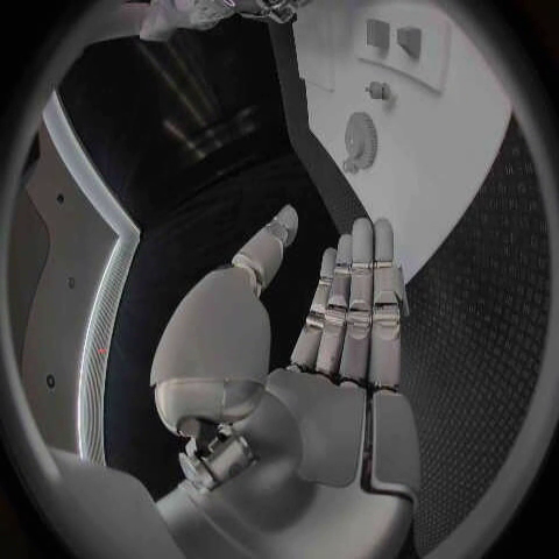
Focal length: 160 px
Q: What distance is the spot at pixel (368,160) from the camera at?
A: approximately 15.8 cm
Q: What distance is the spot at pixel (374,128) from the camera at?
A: approximately 13.1 cm
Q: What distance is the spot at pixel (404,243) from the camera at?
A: approximately 14.7 cm
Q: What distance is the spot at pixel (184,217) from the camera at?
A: approximately 160.0 cm
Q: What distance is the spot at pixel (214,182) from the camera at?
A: approximately 177.0 cm
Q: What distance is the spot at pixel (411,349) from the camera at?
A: approximately 17.0 cm
